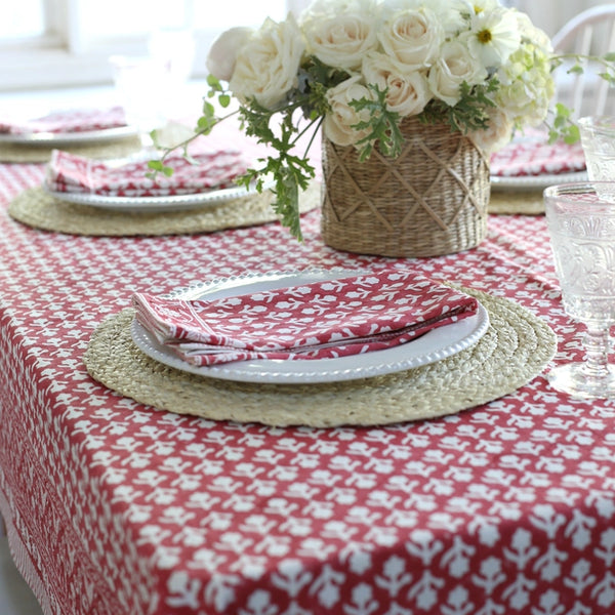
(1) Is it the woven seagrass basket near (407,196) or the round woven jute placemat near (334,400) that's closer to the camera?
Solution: the round woven jute placemat
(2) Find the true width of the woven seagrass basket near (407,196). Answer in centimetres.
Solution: 17.0 centimetres
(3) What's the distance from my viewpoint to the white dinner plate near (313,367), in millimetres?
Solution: 1205 millimetres
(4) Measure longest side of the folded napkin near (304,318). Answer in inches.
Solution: 10.7 inches
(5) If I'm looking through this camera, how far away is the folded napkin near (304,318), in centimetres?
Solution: 131.8 centimetres
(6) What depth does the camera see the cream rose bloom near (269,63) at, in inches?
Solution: 59.1 inches
